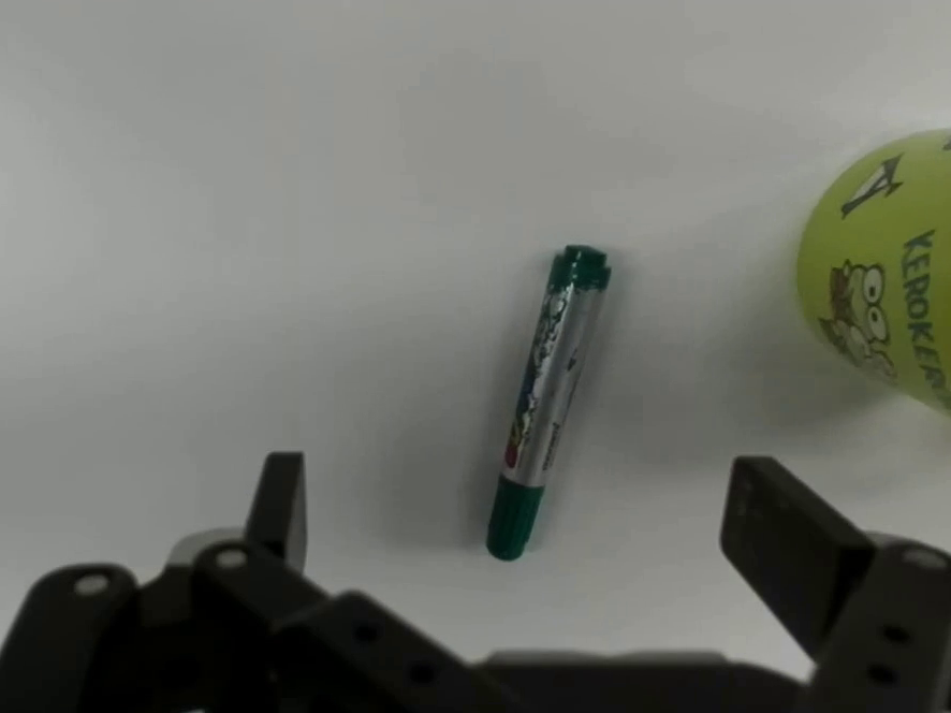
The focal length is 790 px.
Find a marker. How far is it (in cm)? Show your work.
Pixel: (554, 377)
Opposite edges: (504, 560), (587, 246)
Size in the image = sqrt((587 - 504)^2 + (560 - 246)^2) = 325 px
Real size: about 12.0 cm
Distance from the camera = focal length * real size / size in the image = 790 * 12.0 / 325 = 29.2 cm
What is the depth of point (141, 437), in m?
0.312
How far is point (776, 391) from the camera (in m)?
0.288
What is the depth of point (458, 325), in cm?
28.9
